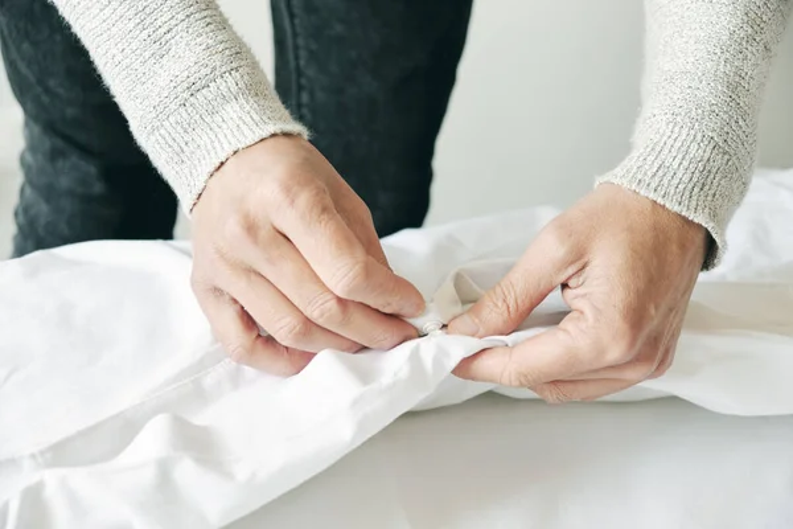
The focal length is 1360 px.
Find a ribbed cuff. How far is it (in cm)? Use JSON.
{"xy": [216, 130], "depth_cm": 80.5}
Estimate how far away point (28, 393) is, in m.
0.803
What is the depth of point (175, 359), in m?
0.829
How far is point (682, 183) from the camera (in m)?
0.801
